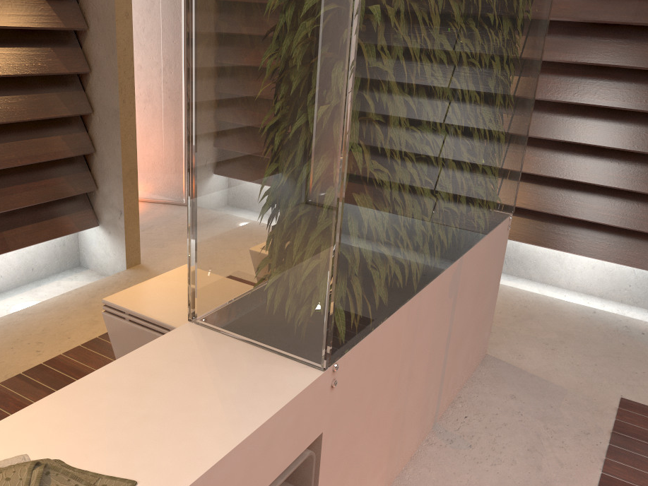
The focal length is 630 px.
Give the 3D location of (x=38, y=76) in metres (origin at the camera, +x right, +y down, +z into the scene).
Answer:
(-1.28, -0.75, 2.80)

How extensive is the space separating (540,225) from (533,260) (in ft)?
0.90

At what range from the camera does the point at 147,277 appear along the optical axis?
3.10m

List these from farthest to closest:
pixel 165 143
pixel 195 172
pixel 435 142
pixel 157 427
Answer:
pixel 165 143
pixel 435 142
pixel 195 172
pixel 157 427

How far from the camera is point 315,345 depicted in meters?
1.22

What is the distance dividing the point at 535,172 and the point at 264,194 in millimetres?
2442

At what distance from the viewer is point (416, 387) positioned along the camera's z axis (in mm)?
1818

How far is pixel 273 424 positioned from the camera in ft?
3.58

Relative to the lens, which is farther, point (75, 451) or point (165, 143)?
point (165, 143)

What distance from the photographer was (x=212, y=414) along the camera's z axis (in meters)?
1.07

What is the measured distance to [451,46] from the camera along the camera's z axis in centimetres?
142

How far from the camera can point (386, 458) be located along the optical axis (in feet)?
5.66

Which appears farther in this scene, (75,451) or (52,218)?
(52,218)

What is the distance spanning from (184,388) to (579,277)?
288cm

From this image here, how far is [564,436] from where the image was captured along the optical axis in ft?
6.91

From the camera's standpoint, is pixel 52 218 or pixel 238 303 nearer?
pixel 238 303

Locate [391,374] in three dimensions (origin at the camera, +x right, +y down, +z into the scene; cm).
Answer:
(17, 33, 159)

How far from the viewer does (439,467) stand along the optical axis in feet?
6.27

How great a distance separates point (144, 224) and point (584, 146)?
2549 millimetres

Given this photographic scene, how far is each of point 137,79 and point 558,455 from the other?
10.9ft

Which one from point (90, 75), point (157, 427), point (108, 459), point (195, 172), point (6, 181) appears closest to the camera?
point (108, 459)

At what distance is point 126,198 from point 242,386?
2138 mm

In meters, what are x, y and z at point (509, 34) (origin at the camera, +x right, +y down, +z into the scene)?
(0.53, -0.59, 1.80)
